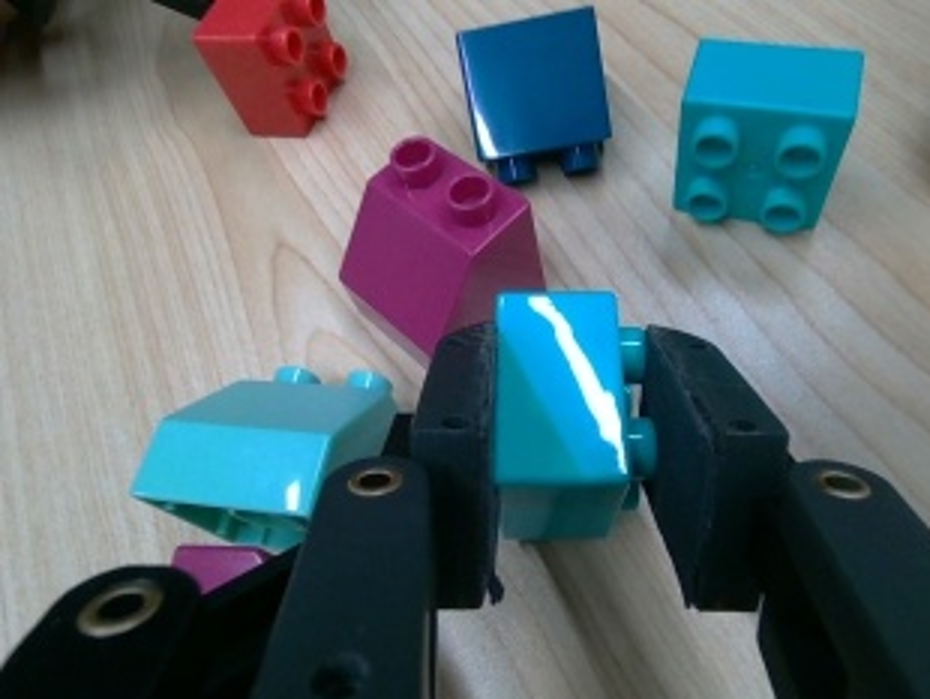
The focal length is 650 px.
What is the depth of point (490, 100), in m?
0.148
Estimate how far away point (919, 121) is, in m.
0.154
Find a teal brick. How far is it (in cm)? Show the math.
Location: (772, 94)
Edge pixels: (759, 222), (776, 46)
Apparent size = √((776 - 759)² + (222 - 46)²) = 177 px
True size ≈ 3.5 cm
Depth = focal length · true size / apparent size = 650 · 3.5 / 177 = 12.9 cm
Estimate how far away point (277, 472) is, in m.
0.099
